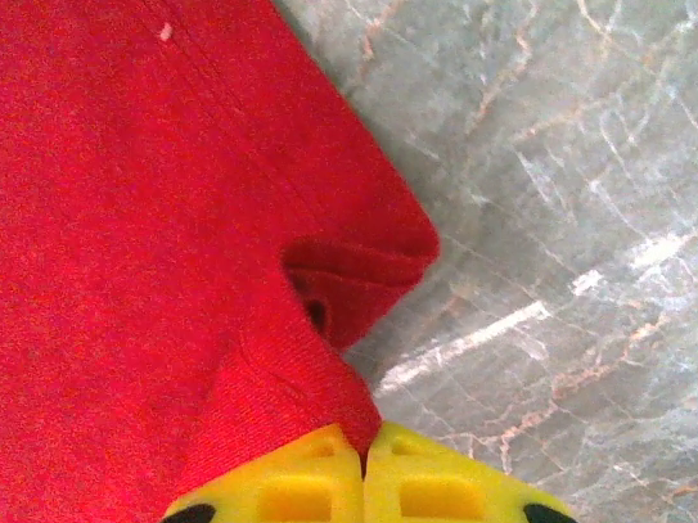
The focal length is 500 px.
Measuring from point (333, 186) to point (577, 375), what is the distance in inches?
3.00

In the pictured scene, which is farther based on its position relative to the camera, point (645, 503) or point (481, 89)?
point (645, 503)

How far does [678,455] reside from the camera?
5.01 inches

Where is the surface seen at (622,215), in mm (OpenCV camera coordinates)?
(59, -10, 106)

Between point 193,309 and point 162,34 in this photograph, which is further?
point 193,309

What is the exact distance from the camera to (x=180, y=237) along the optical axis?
0.12 metres

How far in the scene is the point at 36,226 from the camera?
0.13 m

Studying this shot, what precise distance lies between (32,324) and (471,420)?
0.12 metres

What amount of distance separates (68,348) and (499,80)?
0.13 m

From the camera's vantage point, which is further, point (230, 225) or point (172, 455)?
point (172, 455)

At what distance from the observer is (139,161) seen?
116 mm

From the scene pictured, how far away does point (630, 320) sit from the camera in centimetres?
11.5

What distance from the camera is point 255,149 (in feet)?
0.36

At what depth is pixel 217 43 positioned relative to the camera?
0.10 meters

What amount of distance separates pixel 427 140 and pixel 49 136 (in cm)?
8.7

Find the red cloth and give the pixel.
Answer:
(298, 381)

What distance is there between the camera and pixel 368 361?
0.13m

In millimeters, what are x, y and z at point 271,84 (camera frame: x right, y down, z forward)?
(-16, -37, 105)
